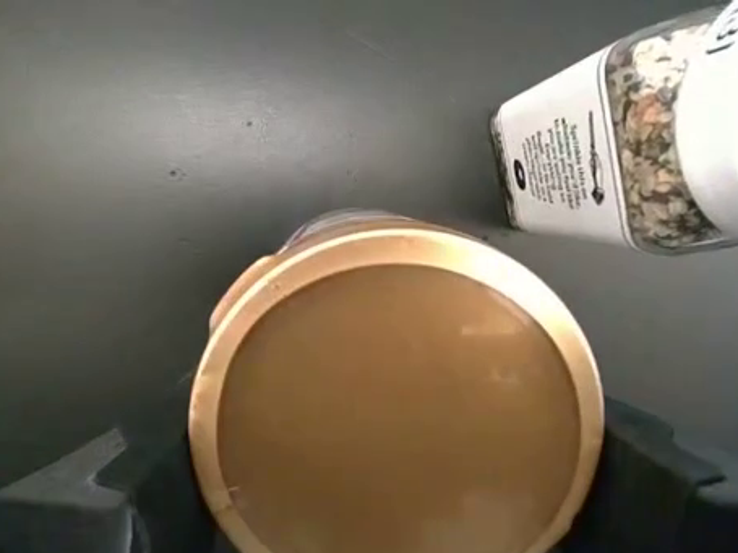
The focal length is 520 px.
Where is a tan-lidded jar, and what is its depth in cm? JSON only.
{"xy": [396, 406], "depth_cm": 7.7}
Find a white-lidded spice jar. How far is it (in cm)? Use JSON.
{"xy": [664, 146], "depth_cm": 8.8}
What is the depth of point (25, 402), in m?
0.185
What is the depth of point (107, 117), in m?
0.165
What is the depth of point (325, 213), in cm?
17.2
